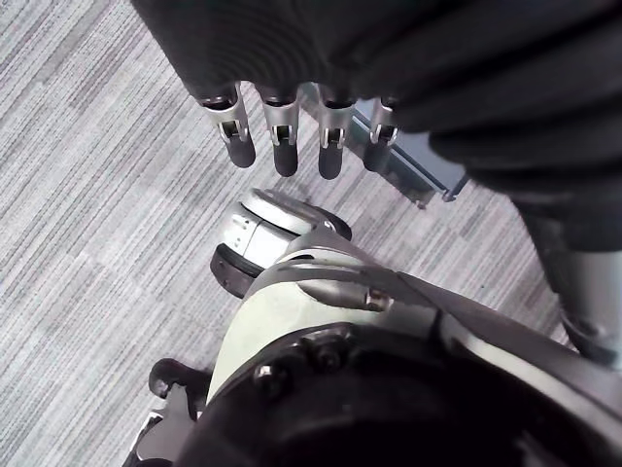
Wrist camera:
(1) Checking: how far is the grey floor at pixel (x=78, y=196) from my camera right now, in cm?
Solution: Its depth is about 51.3 cm.
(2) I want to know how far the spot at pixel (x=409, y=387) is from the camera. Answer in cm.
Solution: The spot at pixel (x=409, y=387) sits about 9.4 cm away.
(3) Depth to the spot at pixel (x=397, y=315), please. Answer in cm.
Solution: I'd estimate 11.6 cm.
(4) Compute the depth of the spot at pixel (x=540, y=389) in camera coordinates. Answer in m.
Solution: I'd say 0.087 m.
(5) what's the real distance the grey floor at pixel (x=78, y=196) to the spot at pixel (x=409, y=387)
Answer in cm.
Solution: It comes to 62.4 cm.
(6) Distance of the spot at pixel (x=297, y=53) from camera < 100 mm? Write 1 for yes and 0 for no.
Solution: 1
